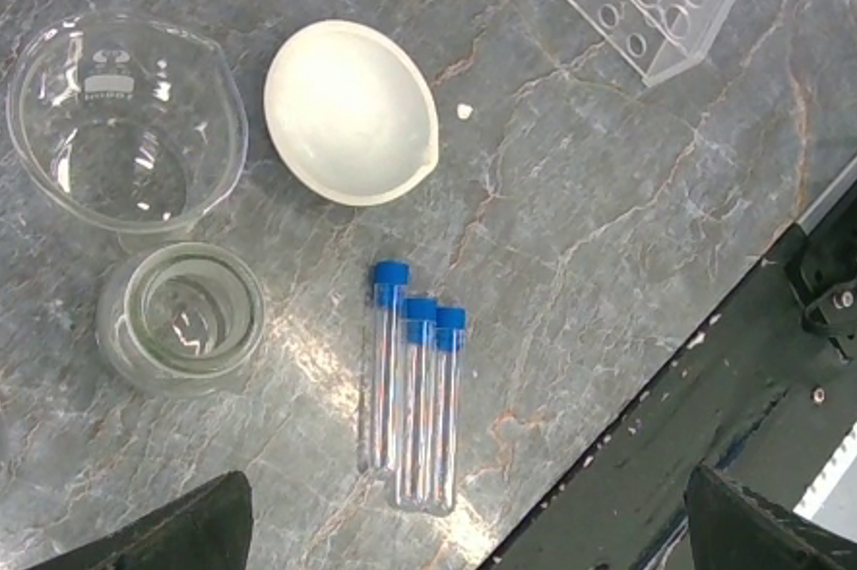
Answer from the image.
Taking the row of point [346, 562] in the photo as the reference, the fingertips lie above it.
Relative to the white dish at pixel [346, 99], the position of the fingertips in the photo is lower.
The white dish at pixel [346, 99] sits 18.7 cm from the gripper's fingertips.
